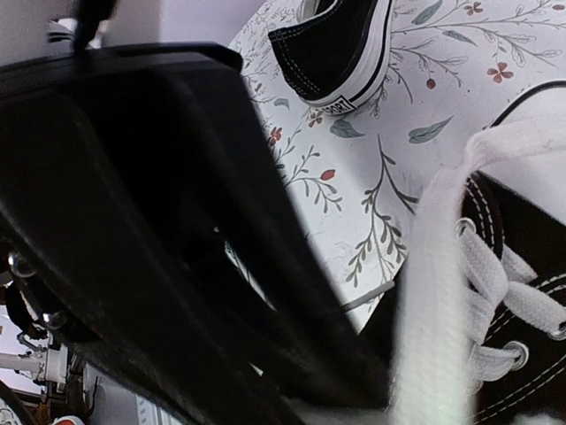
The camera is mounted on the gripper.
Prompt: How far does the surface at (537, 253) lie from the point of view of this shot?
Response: 6.1 centimetres from the camera.

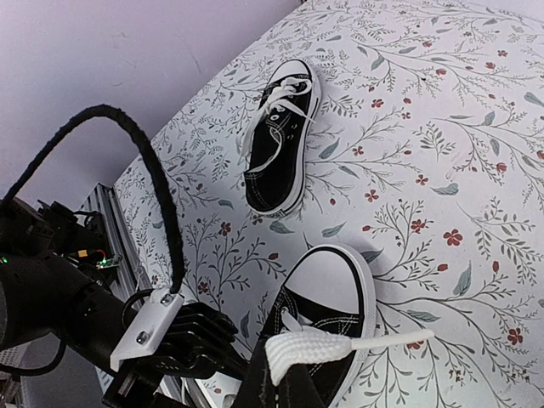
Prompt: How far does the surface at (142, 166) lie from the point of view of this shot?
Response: 54.4 centimetres from the camera.

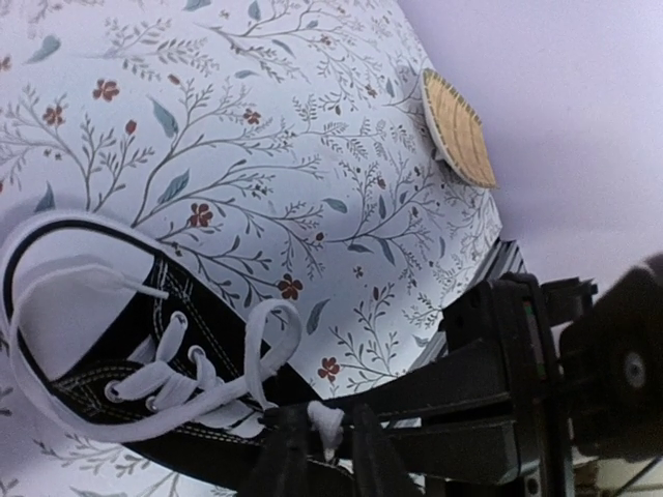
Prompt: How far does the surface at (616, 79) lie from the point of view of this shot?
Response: 39.8 centimetres from the camera.

